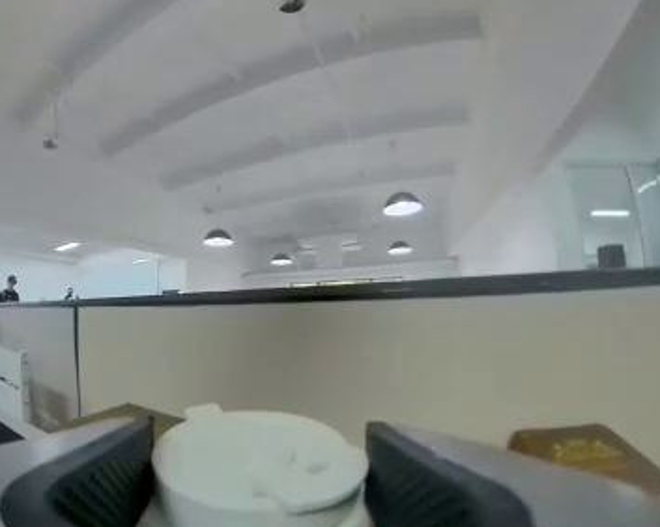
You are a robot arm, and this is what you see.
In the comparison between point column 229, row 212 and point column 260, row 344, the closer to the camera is point column 260, row 344.
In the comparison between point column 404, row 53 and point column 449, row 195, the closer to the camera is point column 404, row 53.
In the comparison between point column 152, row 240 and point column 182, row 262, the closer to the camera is point column 152, row 240.
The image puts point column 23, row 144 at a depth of 2.38 m.
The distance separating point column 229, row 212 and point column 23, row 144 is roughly 3.92 m.
